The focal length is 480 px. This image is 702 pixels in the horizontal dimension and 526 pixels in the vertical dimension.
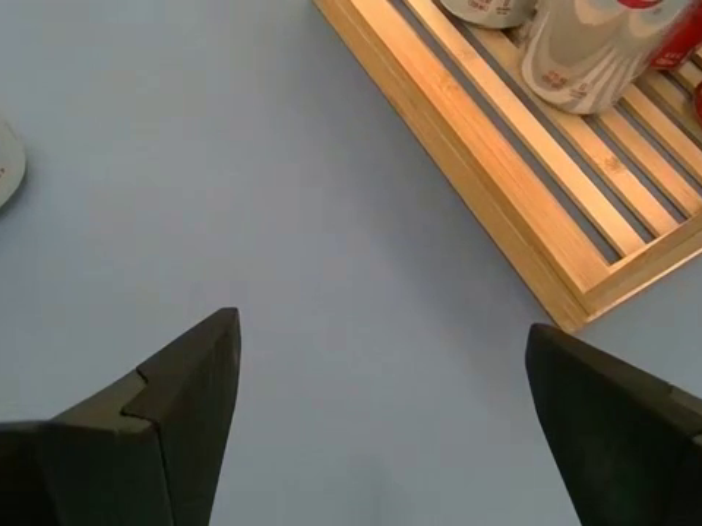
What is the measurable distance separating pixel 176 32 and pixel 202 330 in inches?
9.31

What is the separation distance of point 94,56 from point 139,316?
0.153 metres

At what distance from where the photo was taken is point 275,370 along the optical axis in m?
0.185

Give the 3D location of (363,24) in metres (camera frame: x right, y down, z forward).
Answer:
(0.007, -0.130, 0.256)

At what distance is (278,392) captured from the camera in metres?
0.181

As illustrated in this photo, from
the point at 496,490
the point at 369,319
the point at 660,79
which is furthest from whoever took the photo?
the point at 660,79

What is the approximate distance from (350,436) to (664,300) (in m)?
0.164

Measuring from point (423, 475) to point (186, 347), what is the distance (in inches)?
4.93

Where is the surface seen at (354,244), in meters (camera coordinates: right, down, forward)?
(0.002, -0.008, 0.215)

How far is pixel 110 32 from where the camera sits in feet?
0.846

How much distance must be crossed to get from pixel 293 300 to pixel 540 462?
116mm

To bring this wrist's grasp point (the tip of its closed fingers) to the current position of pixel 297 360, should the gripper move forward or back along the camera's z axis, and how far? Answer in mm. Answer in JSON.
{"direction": "forward", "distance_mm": 78}

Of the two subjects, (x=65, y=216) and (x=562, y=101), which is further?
(x=562, y=101)

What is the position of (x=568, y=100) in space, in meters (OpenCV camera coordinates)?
(0.116, -0.087, 0.251)

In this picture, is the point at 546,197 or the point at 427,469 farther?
the point at 546,197

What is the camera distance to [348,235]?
0.217 meters

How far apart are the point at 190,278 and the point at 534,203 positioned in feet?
0.492

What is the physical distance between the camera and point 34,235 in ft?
0.649

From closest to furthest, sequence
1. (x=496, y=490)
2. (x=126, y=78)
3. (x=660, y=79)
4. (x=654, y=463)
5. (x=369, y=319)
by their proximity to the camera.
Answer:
(x=654, y=463)
(x=496, y=490)
(x=369, y=319)
(x=126, y=78)
(x=660, y=79)

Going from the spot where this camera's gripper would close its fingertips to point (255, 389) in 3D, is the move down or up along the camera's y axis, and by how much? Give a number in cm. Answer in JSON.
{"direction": "down", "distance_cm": 3.0}

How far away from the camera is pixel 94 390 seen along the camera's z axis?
17.2cm

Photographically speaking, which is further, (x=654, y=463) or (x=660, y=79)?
(x=660, y=79)

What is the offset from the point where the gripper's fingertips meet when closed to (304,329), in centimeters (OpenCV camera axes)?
(-3.0, 0.9, 8.5)

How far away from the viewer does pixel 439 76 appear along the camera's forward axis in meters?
0.234

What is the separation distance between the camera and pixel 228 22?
27.4cm

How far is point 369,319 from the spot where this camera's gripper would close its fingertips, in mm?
91

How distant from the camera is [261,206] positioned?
218mm
